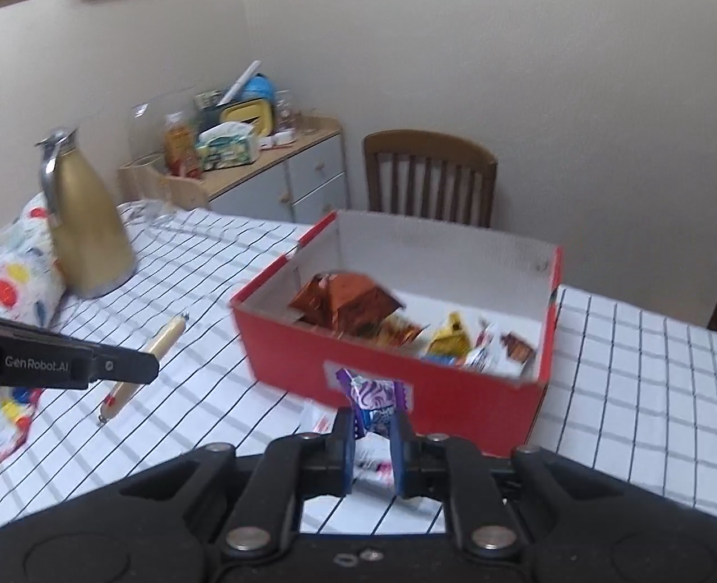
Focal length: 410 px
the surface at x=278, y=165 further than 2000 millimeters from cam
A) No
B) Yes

A

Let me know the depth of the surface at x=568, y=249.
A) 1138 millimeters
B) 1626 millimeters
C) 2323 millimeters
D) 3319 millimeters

A

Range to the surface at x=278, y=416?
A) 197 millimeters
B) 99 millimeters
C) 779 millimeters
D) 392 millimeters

D

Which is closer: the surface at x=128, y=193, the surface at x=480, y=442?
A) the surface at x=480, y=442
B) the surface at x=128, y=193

A

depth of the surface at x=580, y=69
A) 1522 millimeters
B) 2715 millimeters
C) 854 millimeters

C

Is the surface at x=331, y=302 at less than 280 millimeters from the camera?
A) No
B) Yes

A

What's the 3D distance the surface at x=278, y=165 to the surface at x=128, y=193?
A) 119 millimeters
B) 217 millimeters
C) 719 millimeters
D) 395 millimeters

D

